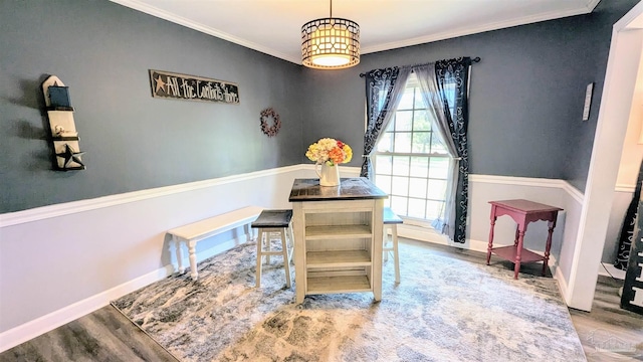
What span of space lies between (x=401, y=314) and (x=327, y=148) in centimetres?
144

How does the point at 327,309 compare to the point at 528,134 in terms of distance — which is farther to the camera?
the point at 528,134

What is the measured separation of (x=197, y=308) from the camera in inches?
90.4

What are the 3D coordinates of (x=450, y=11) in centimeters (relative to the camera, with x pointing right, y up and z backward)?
(120, 158, -259)

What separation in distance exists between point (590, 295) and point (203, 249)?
11.7 ft

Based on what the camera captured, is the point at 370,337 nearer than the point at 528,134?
Yes

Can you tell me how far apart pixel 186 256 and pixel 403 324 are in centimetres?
223

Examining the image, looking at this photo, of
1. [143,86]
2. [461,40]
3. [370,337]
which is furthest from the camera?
[461,40]

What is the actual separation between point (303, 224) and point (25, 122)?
6.67 feet

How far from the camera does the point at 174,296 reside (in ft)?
8.11

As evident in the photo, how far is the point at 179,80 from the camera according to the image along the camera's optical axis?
9.05 ft

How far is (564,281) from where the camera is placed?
7.99 feet

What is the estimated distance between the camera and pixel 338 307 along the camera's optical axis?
7.50 feet

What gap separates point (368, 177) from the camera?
388 centimetres

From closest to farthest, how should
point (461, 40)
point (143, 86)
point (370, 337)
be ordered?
1. point (370, 337)
2. point (143, 86)
3. point (461, 40)

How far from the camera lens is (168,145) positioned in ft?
8.95

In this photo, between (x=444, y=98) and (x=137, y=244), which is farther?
(x=444, y=98)

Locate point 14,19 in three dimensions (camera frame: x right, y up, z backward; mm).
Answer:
(-1992, 1047, -1807)

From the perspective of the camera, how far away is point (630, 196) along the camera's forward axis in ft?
8.57

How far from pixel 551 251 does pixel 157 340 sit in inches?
145

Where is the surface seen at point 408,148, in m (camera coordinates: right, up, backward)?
(1.15, 0.43, -3.69)

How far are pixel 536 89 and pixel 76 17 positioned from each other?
4074 millimetres

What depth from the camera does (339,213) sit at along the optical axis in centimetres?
240
